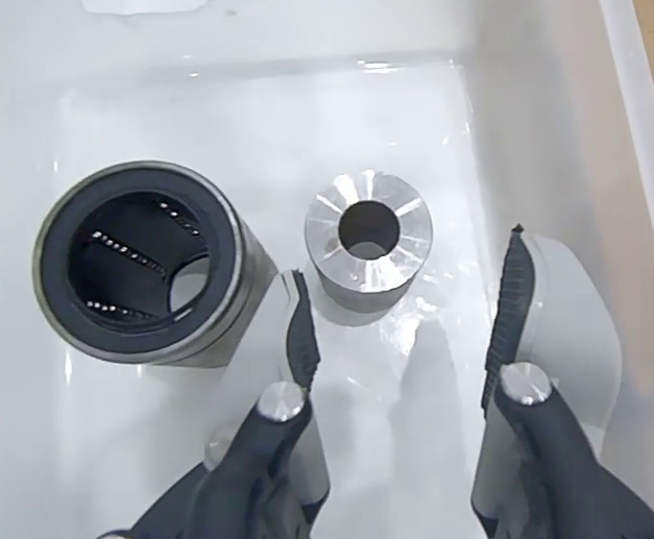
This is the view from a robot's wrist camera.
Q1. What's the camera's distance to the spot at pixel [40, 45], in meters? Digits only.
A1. 0.201

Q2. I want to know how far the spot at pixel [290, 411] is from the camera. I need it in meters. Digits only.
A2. 0.089

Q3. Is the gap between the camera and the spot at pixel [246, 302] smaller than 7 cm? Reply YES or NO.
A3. NO

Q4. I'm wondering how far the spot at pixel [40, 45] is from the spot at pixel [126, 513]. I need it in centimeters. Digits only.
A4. 17.3

